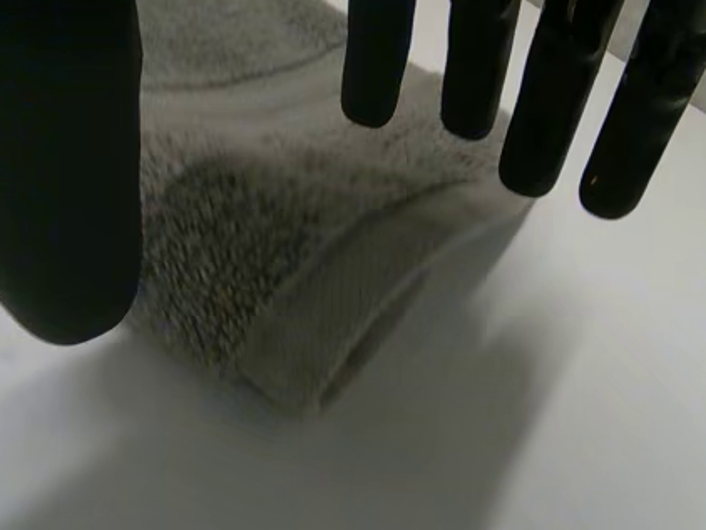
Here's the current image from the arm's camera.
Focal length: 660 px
range to the spot at (435, 336)	283 millimetres.
distance from the spot at (434, 397) to the spot at (465, 283)	68 millimetres.
distance between the spot at (427, 343) and the spot at (435, 336)	6 millimetres.
range offset the spot at (541, 223) behind the spot at (434, 397)	97 millimetres.
the spot at (427, 343) observed depth	279 millimetres.
the spot at (465, 283) observed depth	310 millimetres.
